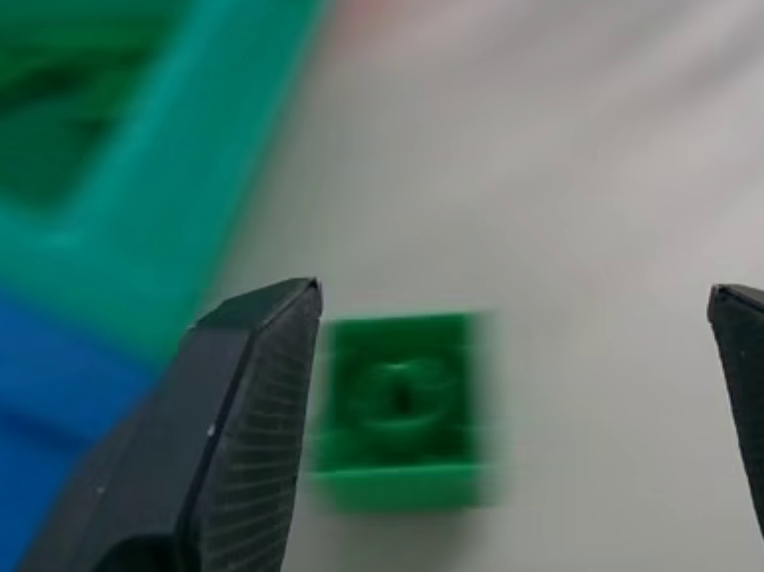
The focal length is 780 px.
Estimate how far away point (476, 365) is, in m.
0.152
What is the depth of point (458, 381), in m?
0.150
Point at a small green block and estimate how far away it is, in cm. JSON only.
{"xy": [397, 444], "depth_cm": 14.6}
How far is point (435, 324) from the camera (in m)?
0.152
